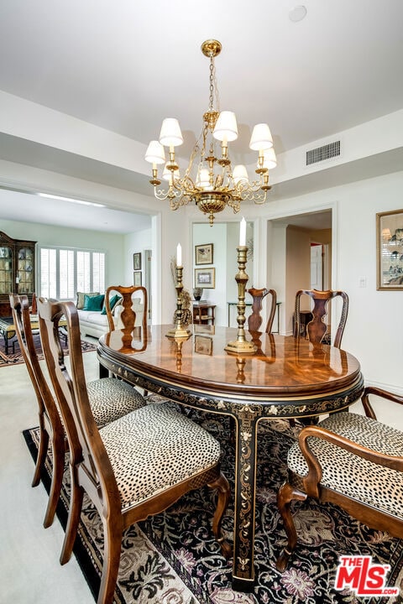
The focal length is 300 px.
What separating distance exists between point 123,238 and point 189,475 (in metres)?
8.59

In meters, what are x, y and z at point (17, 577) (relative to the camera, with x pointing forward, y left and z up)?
(1.11, 0.69, -1.04)

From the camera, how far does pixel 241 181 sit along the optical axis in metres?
2.40

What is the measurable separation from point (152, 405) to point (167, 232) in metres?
3.09

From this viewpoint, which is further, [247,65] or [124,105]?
[124,105]

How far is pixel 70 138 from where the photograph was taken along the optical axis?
2736 millimetres

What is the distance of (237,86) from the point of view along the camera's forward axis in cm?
229

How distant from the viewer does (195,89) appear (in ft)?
7.60

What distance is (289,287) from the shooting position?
6277 millimetres

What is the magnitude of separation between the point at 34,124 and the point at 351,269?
3.56 metres

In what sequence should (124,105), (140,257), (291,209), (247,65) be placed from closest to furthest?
(247,65) → (124,105) → (291,209) → (140,257)

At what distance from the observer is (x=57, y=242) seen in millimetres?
7684

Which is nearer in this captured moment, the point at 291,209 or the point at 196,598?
the point at 196,598

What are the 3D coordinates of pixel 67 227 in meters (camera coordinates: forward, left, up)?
(7.80, 3.53, 1.96)

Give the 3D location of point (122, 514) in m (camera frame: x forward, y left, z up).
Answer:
(0.93, 0.25, -0.67)

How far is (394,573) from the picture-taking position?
0.97 meters

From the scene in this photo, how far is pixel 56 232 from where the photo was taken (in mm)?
7672

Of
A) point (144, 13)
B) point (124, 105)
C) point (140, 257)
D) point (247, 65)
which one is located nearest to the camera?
point (144, 13)

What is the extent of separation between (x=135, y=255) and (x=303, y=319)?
4917 millimetres

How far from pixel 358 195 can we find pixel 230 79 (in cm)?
207

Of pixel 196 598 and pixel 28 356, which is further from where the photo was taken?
pixel 28 356

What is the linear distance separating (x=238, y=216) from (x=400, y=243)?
2105mm

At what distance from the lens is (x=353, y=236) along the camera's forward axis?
138 inches
